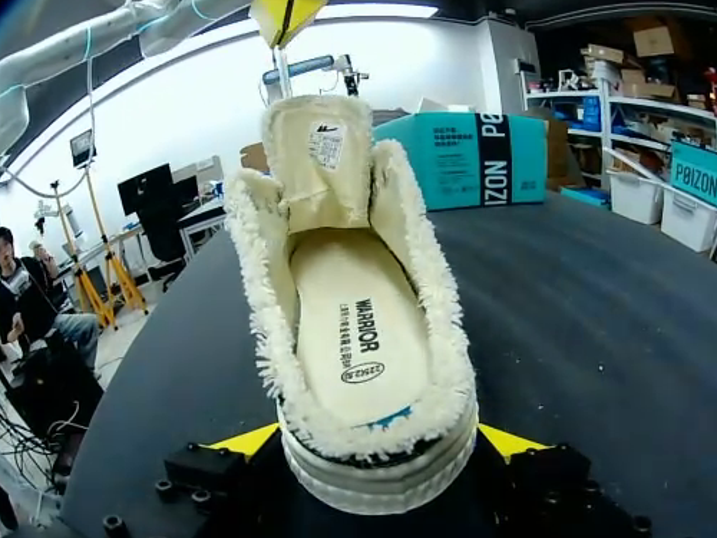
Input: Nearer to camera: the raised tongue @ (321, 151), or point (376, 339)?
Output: point (376, 339)
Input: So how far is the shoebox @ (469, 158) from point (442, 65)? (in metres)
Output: around 3.476 m
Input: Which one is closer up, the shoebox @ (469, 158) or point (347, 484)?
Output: point (347, 484)
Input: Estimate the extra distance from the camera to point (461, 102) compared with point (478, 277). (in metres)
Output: around 2.860 m
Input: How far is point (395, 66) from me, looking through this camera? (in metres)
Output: around 2.847 m
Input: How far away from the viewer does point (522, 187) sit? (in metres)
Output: around 0.429 m
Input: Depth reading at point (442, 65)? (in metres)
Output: around 2.894 m
